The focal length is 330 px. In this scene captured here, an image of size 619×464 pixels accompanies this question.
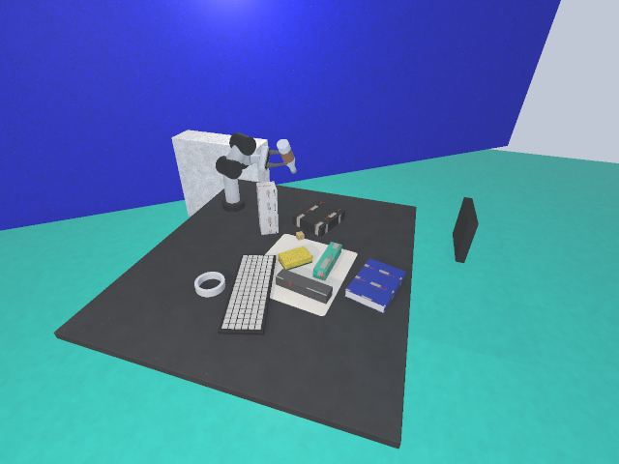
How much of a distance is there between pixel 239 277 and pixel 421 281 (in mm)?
1728

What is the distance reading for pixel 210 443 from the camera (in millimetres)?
1508

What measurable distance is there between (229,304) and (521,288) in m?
2.29

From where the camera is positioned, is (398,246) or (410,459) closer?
(398,246)

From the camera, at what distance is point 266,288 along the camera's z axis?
3.522 feet

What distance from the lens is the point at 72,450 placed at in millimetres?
1470

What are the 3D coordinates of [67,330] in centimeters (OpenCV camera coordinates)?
(-69.5, 28.1, 94.1)

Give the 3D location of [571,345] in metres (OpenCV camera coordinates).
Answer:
(1.595, 0.693, 2.001)

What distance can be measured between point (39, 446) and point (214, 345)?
129.5cm

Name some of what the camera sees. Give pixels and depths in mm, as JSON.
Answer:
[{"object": "book", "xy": [375, 285], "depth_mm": 1079}, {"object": "box", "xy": [304, 285], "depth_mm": 1058}]

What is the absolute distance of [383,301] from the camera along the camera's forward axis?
1.02 meters

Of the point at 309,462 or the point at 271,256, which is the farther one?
the point at 309,462

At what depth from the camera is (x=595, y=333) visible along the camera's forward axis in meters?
2.08

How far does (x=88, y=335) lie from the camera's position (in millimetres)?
926

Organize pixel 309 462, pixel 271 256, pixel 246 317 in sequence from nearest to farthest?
1. pixel 246 317
2. pixel 271 256
3. pixel 309 462

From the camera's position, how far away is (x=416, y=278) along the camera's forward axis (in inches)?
97.51

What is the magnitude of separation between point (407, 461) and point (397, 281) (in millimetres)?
943

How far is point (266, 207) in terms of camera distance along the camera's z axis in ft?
4.25
